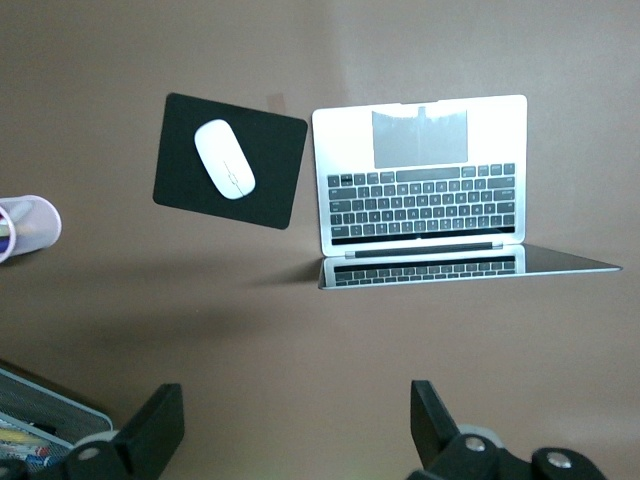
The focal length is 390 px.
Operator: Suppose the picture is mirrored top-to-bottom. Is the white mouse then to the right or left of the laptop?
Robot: Left
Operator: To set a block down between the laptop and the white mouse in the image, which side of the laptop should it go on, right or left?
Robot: Left
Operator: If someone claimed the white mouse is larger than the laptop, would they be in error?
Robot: Yes
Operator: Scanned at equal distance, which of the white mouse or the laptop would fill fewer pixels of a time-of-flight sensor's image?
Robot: The white mouse
